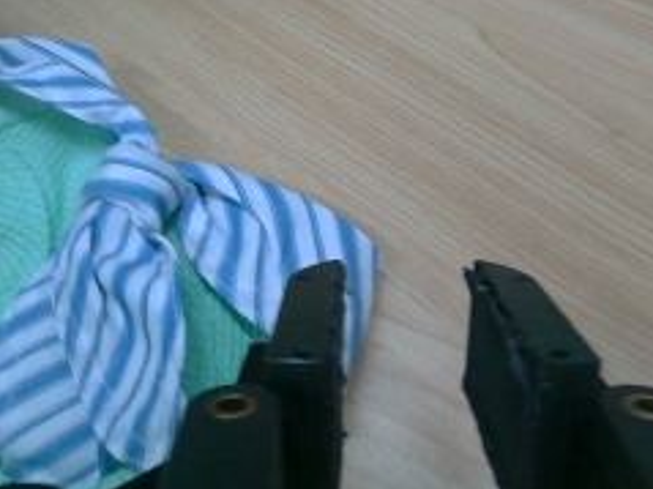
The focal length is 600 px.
the point at <135, 127> camera distance ... 16 centimeters
more distant of the point at <443, 118> / the point at <36, 364> ... The point at <443, 118>
3D dist the point at <596, 15> to the point at <42, 424> ... 21 centimeters
measured depth of the point at <460, 394> ... 14 centimeters
